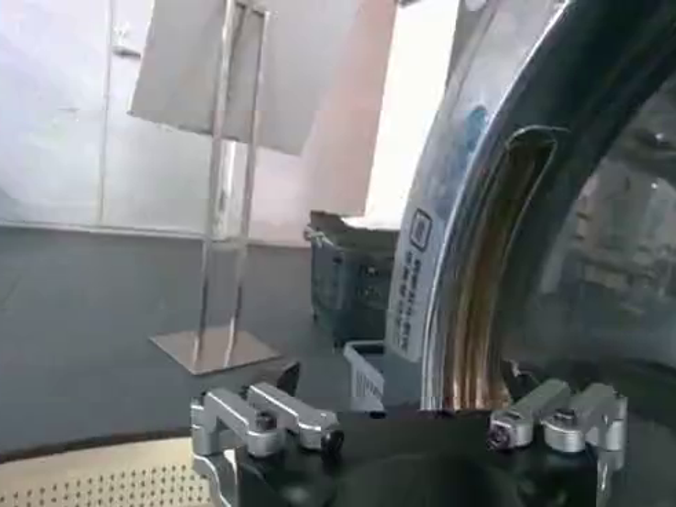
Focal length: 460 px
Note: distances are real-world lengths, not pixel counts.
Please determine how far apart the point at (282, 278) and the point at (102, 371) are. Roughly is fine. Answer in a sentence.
That's roughly 1.3 meters.
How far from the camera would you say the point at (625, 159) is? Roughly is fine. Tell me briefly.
Estimated at 0.2 meters.
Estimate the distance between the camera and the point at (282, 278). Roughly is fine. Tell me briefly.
Looks like 2.5 meters.
